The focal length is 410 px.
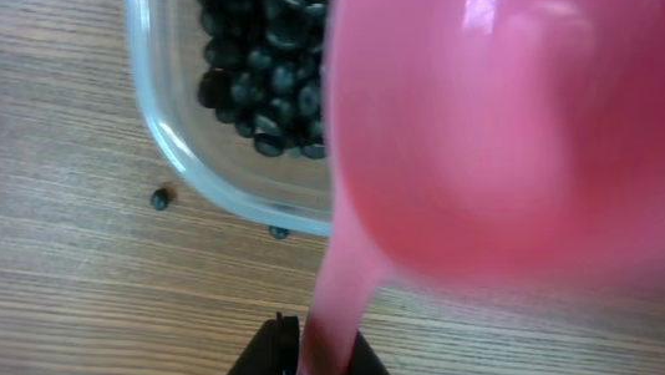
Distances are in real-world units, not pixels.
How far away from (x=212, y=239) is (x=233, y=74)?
0.373 feet

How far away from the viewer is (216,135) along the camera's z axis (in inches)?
4.42

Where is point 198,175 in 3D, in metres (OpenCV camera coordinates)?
(-0.036, -0.003, 0.106)

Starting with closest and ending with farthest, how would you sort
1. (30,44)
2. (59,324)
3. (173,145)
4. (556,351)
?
1. (173,145)
2. (30,44)
3. (59,324)
4. (556,351)

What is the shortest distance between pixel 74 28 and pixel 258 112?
9.8cm

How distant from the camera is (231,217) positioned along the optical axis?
7.83 inches

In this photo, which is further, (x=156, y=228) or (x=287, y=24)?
(x=156, y=228)

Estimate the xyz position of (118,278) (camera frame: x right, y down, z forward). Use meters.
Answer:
(-0.117, 0.050, 0.213)

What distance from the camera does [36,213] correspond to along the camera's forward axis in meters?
0.19

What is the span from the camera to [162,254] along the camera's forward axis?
20.7 centimetres

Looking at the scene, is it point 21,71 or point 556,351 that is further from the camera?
point 556,351

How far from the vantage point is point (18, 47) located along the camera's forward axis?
15.6cm

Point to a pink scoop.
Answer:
[501, 117]

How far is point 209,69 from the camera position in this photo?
0.11 meters

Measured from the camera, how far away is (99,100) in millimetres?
168

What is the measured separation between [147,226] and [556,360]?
0.26 m

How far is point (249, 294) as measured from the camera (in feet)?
0.73

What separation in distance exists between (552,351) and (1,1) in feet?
1.09
